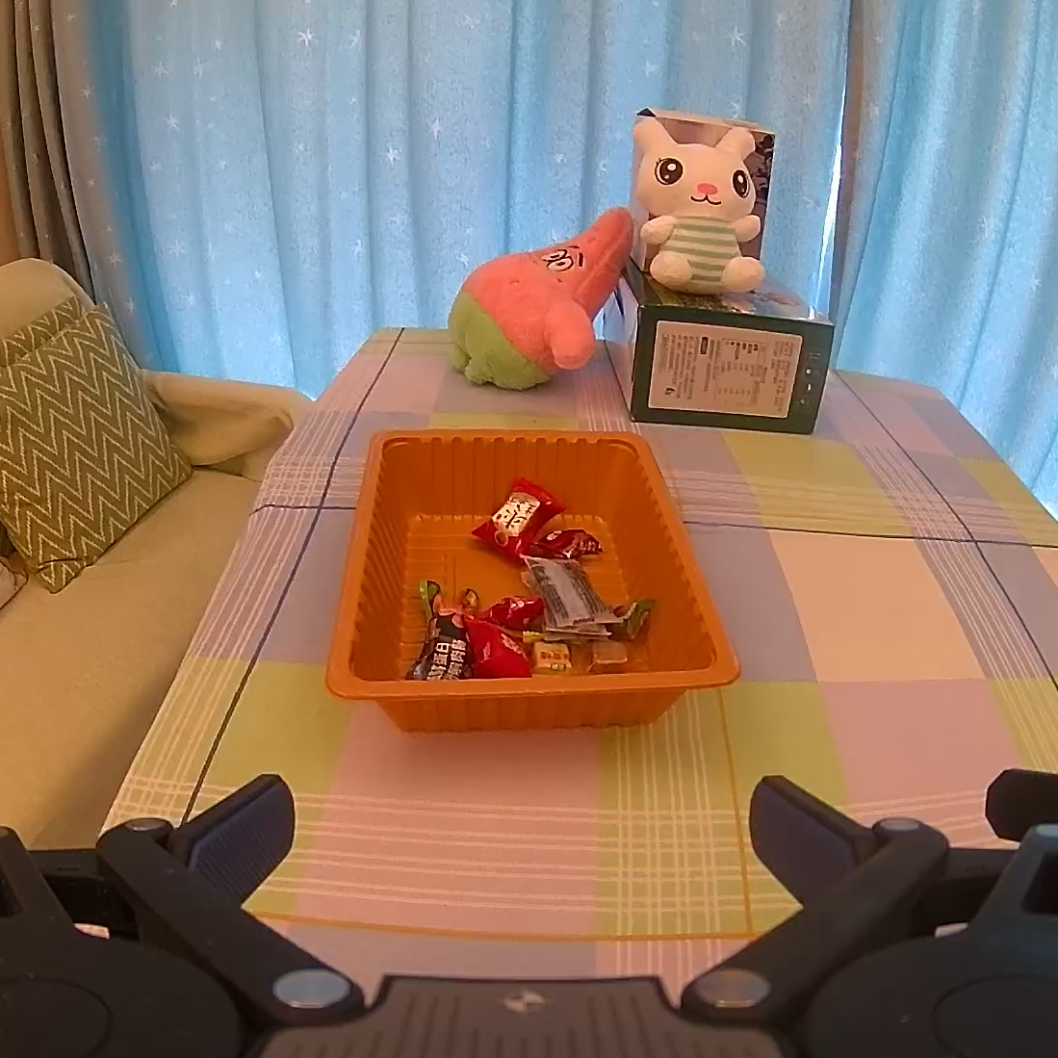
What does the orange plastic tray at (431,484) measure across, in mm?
About 213 millimeters, judging by the image.
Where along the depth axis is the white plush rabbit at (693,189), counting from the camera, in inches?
About 23.5 inches from the camera.
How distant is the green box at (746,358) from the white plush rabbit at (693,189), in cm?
About 17.9 centimeters, straight-line.
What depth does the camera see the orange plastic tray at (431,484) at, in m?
Roughly 0.559 meters.
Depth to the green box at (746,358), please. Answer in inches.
Close to 26.3 inches.
